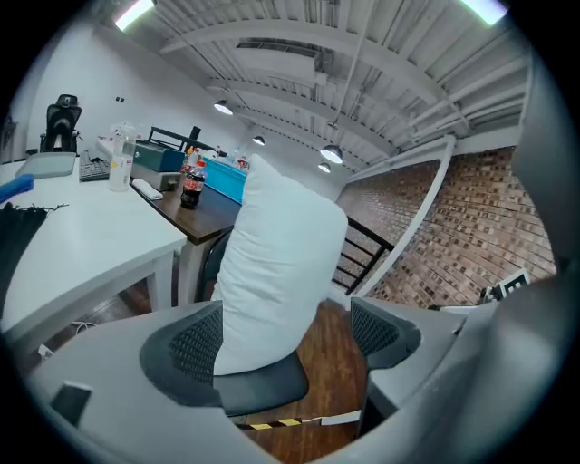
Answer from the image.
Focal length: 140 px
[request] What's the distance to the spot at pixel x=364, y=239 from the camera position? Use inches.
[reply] ~96.5 in
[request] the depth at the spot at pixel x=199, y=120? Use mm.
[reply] ~3260 mm
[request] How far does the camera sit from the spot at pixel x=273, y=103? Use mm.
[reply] ~3229 mm
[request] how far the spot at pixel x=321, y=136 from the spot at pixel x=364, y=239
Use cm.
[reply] ~385.9 cm
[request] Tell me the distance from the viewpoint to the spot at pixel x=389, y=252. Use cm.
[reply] ~155.2 cm
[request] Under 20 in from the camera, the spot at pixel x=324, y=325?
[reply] no
